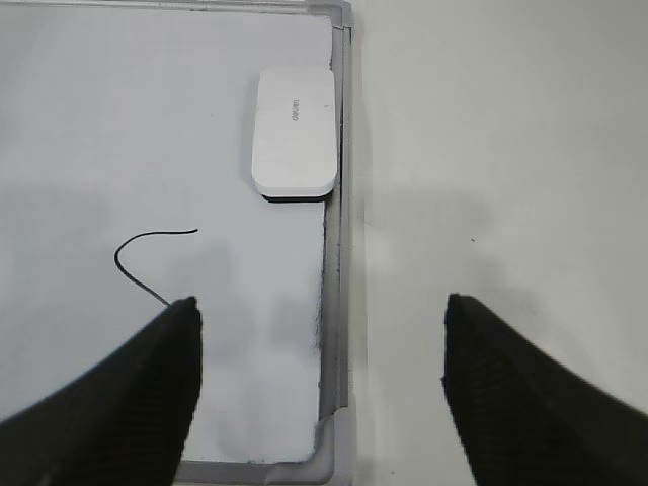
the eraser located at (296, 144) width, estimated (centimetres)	6
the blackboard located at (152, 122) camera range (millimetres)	410
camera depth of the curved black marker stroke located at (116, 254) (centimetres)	34
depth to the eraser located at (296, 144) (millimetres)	359
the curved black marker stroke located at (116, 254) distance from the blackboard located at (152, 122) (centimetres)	13
